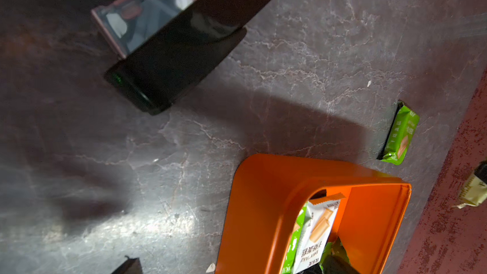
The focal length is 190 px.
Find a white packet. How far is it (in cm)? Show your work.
Position in the image: (322, 209)
Endpoints: (297, 273), (327, 196)
Span in pixels = sqrt((327 - 297)**2 + (273 - 196)**2) = 83 px
Physical span ~ 7.2 cm
Depth = focal length * physical span / span in pixels = 190 * 7.2 / 83 = 16.5 cm
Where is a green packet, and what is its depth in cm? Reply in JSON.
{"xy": [405, 121], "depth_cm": 25.8}
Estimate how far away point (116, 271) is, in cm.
8.2
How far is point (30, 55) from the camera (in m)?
0.079
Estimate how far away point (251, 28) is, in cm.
12.6
